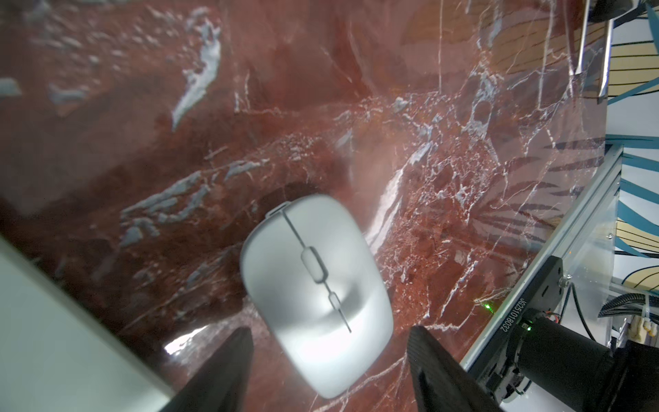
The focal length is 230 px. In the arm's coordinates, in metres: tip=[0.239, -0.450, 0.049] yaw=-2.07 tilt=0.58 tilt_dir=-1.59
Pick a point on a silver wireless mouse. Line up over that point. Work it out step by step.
Silver wireless mouse: at (312, 279)
Spot straight below the gripper: (322, 326)
Error right in the picture ~ -0.003 m
Error up in the picture ~ 0.021 m
Picture right, in the arm's axes = (cos(yaw), sin(yaw)) = (cos(-2.07), sin(-2.07)) = (-0.479, -0.878)
Picture up, in the arm's axes = (-sin(yaw), cos(yaw)) = (0.878, -0.479)
Move = error right * picture right + error up * picture up = -0.003 * (-0.479, -0.878) + 0.021 * (0.878, -0.479) = (0.020, -0.007) m
Target = tip + move = (0.239, -0.450) + (0.020, -0.007) = (0.259, -0.457) m
Distance to move = sqrt(0.020**2 + (-0.007)**2) = 0.021 m
Lined up before moving (within 0.02 m)? 0.021 >= 0.02, so no
